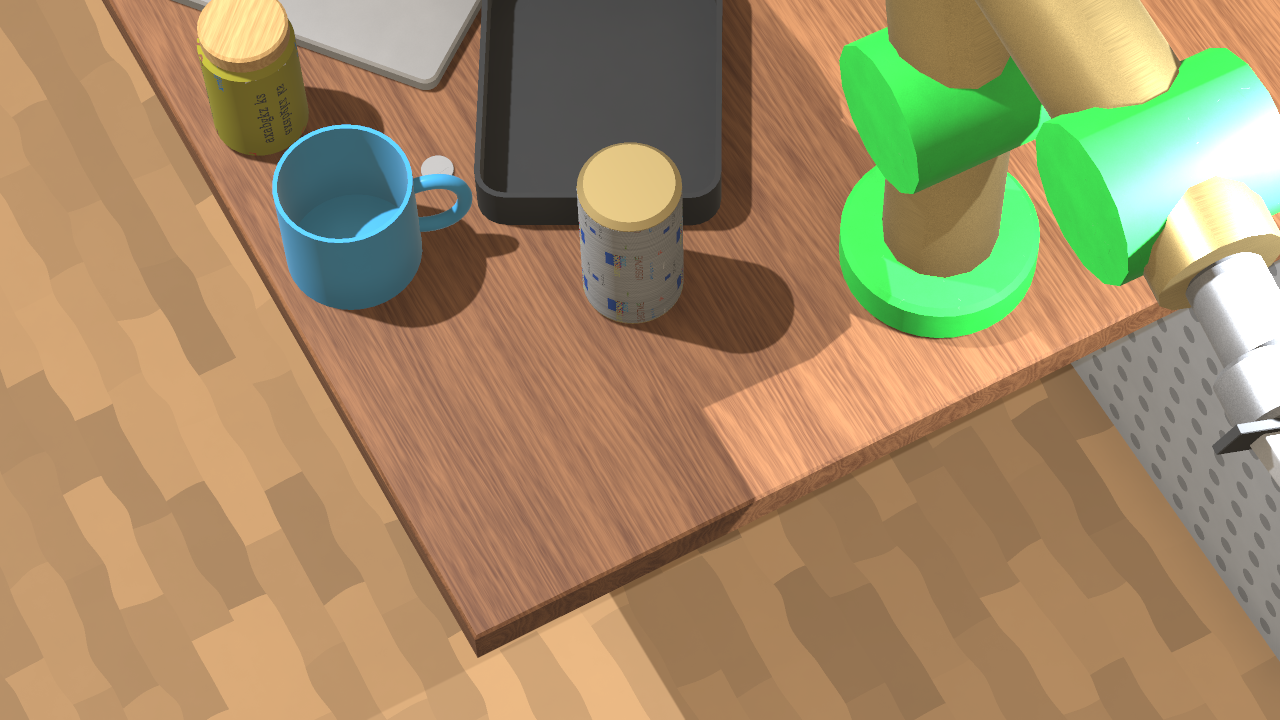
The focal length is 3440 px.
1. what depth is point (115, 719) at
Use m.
3.1 m.
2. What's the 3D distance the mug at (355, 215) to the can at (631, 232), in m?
0.2 m.
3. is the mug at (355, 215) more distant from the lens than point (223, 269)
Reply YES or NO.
NO.
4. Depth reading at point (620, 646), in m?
3.1 m.
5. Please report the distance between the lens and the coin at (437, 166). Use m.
2.3 m.
